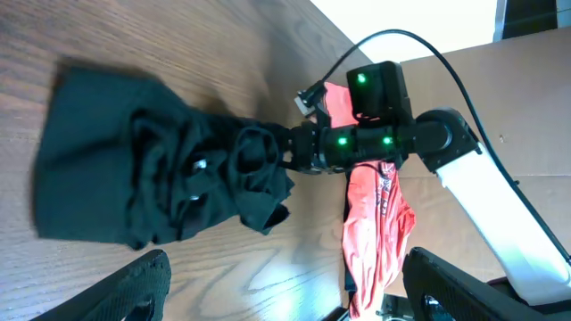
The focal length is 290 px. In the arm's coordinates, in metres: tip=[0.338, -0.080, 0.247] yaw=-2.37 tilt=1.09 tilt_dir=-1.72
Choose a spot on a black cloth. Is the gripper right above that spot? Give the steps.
Black cloth: pixel (153, 168)
Going straight down, the gripper lands at: (24, 218)
Offset right in the image ≈ 0.093 m
Offset up in the image ≈ 0.048 m
Image right, in the arm's axes = (cos(yaw), sin(yaw)) = (cos(-2.37), sin(-2.37)) = (-0.717, -0.697)
Image up, in the arm's axes = (-sin(yaw), cos(yaw)) = (0.697, -0.717)
Move = offset right × image right + offset up × image up = 0.093 × (-0.717, -0.697) + 0.048 × (0.697, -0.717) = (-0.033, -0.099) m
Goal = tip + move = (0.338, -0.080) + (-0.033, -0.099) = (0.305, -0.179) m
Distance to move = √((-0.033)² + (-0.099)²) = 0.104 m
Lined up (within 0.02 m)? 0.104 ≥ 0.02, so no
